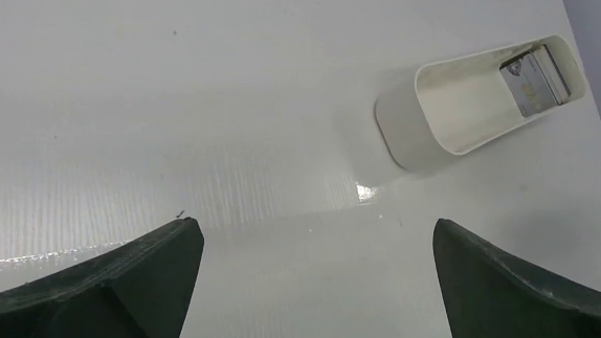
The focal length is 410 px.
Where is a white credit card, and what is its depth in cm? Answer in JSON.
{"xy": [524, 75], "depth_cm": 61.3}
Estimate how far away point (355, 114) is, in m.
0.468
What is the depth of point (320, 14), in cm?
48.0
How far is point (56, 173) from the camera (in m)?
0.314
